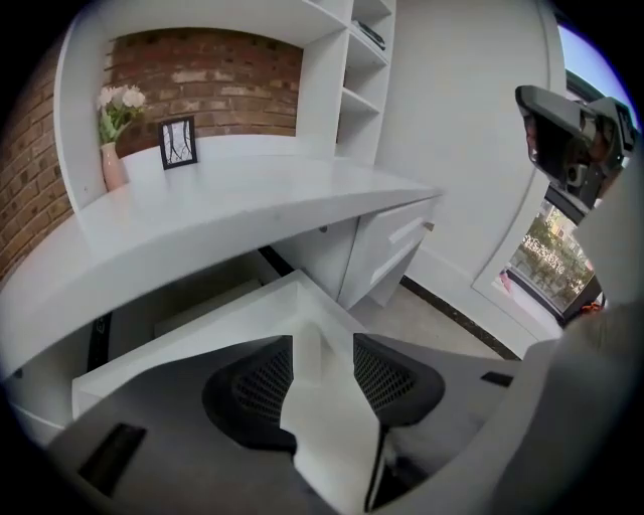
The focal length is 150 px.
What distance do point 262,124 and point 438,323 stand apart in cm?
139.2

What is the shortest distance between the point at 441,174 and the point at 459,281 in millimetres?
597

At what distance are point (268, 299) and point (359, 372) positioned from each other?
0.111 m

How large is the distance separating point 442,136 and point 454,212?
16.01 inches

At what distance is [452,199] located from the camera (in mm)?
609

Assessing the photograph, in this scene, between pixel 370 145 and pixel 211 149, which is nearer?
pixel 211 149

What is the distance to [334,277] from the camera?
0.575 feet

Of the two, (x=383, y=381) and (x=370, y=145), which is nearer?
(x=383, y=381)

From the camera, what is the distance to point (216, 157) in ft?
1.374

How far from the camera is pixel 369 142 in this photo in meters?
0.613

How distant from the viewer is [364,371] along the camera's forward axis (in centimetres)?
8.0

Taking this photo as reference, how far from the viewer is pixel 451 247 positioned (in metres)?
0.690

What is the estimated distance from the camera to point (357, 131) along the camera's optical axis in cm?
62.2

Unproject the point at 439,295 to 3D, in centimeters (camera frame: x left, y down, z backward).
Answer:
(-73.9, 23.7, -81.1)

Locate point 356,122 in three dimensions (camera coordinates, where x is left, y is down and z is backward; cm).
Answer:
(-17.0, -67.7, -59.9)

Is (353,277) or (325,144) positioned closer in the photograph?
(353,277)

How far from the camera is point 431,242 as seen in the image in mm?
768

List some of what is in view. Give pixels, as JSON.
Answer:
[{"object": "closed drawer cabinet", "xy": [391, 247]}]
